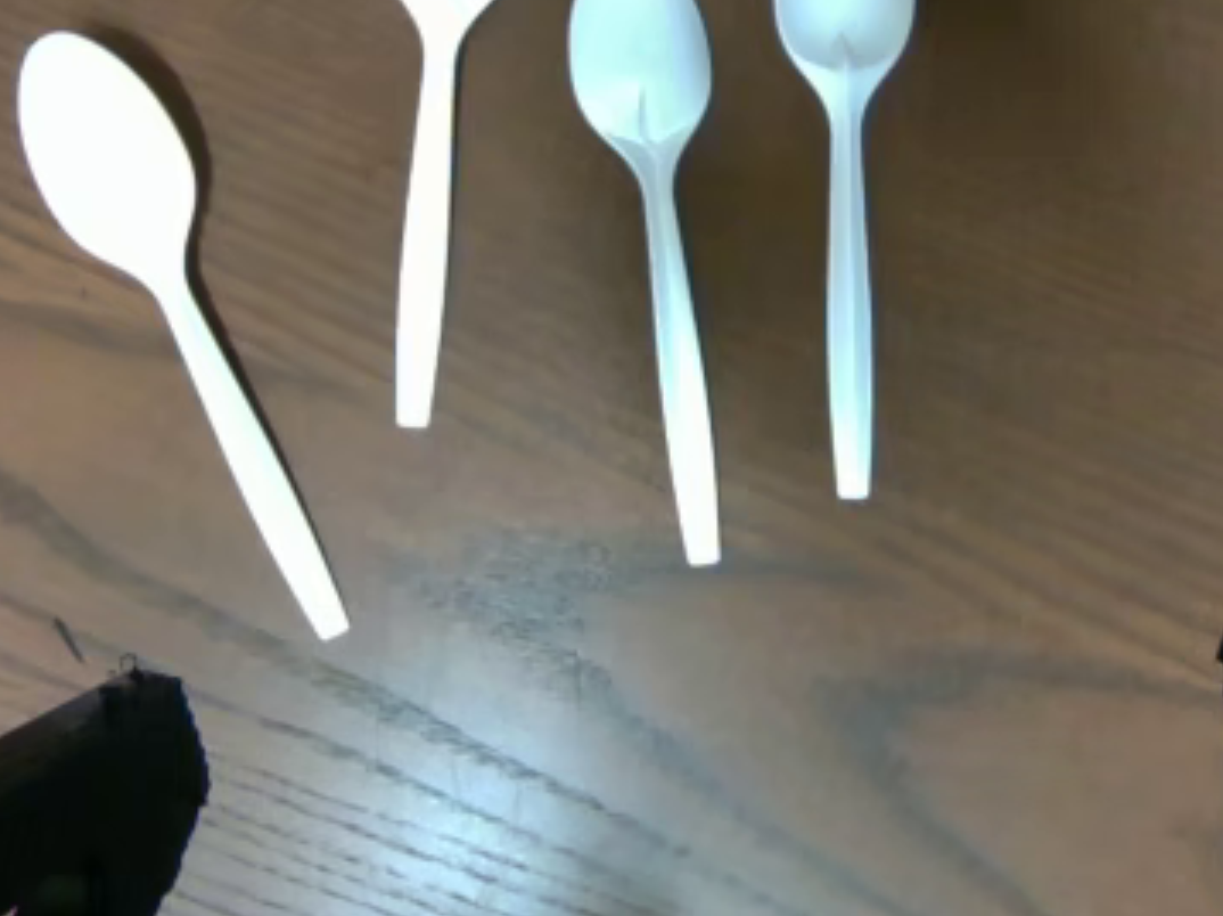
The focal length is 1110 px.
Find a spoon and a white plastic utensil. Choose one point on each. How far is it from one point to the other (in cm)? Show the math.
Spoon: at (104, 148), depth ≈ 28.3 cm
White plastic utensil: at (637, 39), depth ≈ 29.4 cm
Difference in the image plane ≈ 14.0 cm
Depth difference = 29.4 - 28.3 = 1.1 cm
Distance = √(difference in the image plane² + depth difference²) = √(14.0² + 1.1²) = 14.0 cm
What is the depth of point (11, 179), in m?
0.290
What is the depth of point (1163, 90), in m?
0.302
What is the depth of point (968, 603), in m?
0.290
